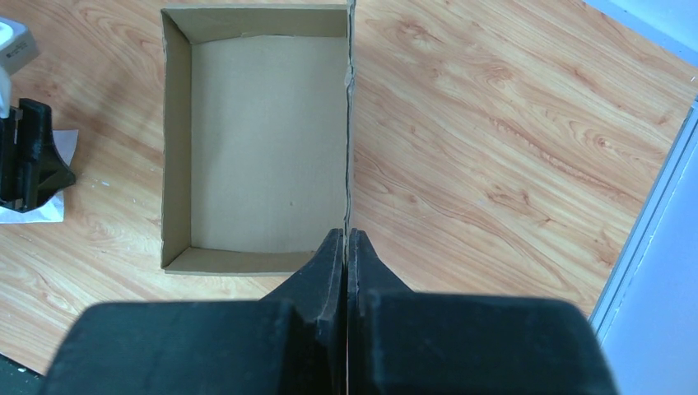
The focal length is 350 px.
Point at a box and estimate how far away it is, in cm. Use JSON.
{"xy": [260, 67], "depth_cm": 39.4}
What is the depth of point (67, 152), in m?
0.396
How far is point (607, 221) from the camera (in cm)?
43.8
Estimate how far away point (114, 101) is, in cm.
40.4
